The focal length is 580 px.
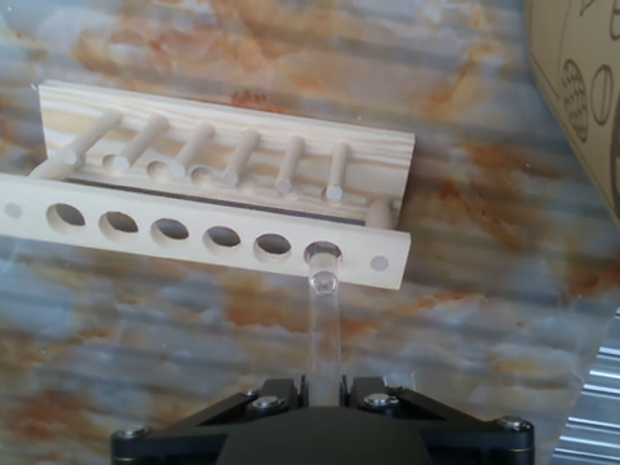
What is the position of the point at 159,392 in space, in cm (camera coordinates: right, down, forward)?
(-13.2, 14.0, 52.2)

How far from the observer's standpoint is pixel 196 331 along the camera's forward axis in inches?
18.95

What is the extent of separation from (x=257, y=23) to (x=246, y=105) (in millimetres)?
52

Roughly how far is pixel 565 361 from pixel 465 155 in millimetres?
201

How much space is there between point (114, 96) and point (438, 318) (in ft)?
0.920

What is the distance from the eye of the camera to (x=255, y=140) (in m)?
0.366

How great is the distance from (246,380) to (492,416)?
21.4 centimetres

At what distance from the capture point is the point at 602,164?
199 mm

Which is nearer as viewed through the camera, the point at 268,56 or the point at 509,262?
the point at 268,56

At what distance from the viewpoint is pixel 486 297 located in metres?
0.436

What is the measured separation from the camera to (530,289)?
42.9 cm

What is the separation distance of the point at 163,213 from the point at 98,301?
0.184m

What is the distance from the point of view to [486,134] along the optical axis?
1.214ft

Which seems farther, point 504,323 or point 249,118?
point 504,323

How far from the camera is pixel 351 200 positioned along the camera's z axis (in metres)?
0.391

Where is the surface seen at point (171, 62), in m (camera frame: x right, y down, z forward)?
(-0.086, -0.106, 0.367)

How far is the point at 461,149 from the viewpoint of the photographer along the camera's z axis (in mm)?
377

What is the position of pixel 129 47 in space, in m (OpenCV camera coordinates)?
(-0.111, -0.114, 0.365)

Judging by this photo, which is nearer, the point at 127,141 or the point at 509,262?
the point at 127,141

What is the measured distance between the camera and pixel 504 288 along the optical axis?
1.411ft

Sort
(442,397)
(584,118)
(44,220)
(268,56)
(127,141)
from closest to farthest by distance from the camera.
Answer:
(584,118), (44,220), (268,56), (127,141), (442,397)

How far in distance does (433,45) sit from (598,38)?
6.08 inches

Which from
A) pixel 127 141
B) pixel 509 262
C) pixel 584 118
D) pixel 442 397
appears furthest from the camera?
pixel 442 397
